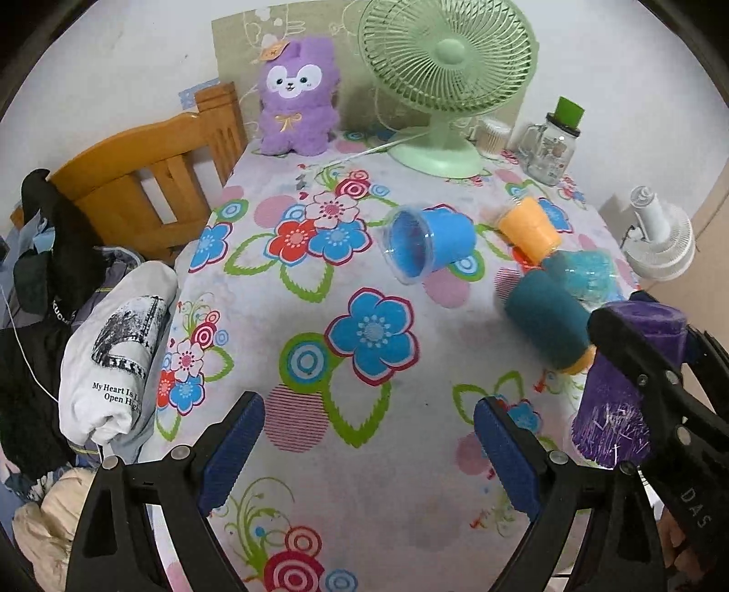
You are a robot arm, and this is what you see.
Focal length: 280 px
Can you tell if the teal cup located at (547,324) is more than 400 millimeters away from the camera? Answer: No
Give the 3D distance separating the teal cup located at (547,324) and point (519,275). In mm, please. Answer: Approx. 96 millimeters
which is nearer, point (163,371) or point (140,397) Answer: Point (163,371)
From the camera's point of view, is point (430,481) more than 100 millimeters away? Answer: Yes
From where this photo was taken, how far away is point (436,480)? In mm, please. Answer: Approx. 196 millimeters
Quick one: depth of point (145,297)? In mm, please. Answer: Approx. 397 millimeters
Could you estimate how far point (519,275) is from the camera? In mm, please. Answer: Approx. 302 millimeters
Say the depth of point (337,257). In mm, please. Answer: Approx. 301 millimeters
